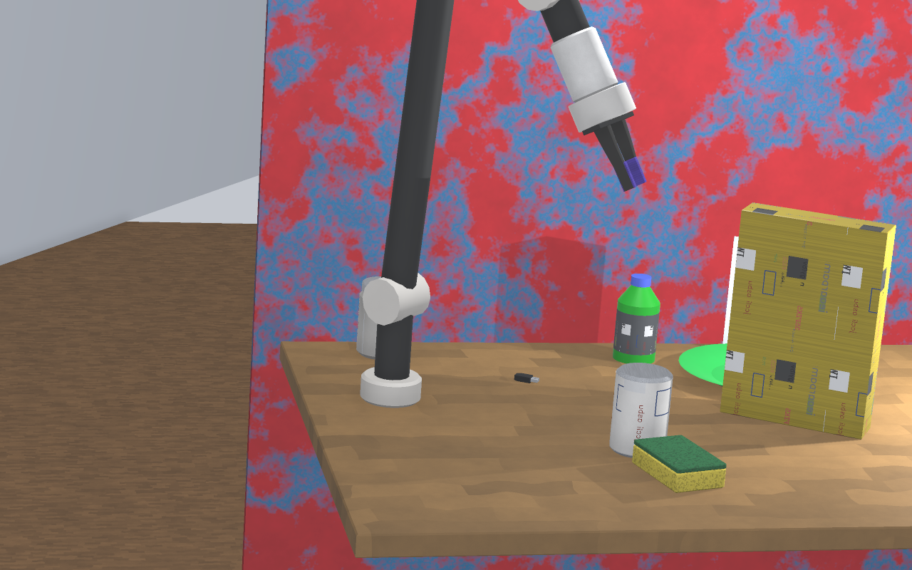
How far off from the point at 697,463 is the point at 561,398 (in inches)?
13.95

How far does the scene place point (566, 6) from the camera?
2.57m

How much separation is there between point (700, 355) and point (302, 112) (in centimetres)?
72.6

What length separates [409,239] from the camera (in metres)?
2.80

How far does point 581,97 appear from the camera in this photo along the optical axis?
2573 millimetres

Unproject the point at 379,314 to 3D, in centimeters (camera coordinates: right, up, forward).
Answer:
(-10.3, -4.0, 283.2)

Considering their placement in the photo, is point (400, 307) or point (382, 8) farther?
point (382, 8)

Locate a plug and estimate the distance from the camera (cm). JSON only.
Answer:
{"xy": [526, 377], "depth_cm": 299.9}

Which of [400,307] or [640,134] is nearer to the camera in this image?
[400,307]

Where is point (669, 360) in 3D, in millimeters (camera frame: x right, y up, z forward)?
(320, -113, 3154)

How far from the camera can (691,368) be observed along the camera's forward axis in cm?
307.4

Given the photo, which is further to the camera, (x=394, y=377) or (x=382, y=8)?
(x=382, y=8)

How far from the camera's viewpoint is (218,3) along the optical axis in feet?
25.17

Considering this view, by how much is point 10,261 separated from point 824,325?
435.4cm

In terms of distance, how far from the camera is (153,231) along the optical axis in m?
7.24

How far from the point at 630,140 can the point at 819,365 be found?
471 millimetres

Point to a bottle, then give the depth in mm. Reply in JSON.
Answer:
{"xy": [637, 322], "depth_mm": 3102}

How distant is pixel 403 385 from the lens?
2.85 m

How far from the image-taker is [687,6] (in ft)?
11.02
